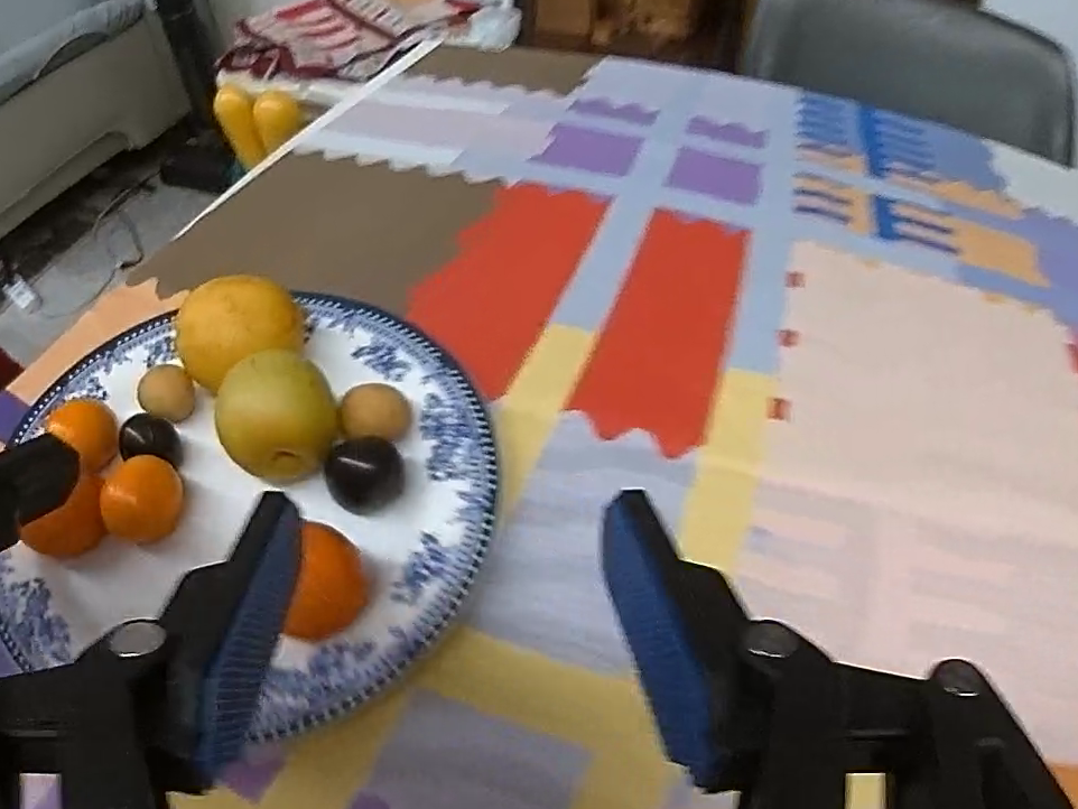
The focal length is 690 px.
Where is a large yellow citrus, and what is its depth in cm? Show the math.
Position in the image: (241, 326)
Edge pixels: (177, 354), (291, 295)
Apparent span = √((291 - 177)² + (354 - 295)²) = 128 px
Physical span ≈ 5.3 cm
Depth = focal length × physical span / apparent span = 690 × 5.3 / 128 = 28.6 cm
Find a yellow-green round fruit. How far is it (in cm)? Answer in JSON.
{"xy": [275, 411], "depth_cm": 23.5}
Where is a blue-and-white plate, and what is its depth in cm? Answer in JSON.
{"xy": [459, 411], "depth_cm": 26.7}
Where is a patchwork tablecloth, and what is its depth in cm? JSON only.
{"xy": [923, 399], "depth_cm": 26.5}
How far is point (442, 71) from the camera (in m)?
0.579
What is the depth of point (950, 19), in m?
0.482
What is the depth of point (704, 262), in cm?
34.9
